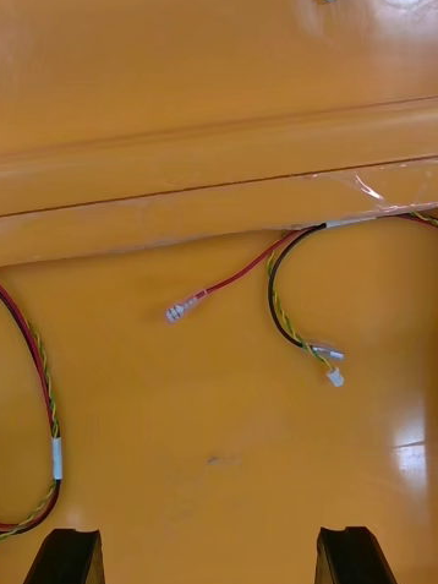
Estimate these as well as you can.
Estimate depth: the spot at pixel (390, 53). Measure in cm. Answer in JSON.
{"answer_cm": 20.6}
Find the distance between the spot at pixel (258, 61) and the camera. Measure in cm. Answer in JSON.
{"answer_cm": 20.2}
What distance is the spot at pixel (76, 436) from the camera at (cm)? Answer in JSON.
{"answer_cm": 24.1}
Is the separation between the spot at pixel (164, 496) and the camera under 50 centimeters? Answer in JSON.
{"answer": true}
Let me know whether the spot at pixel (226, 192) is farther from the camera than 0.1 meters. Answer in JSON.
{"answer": true}
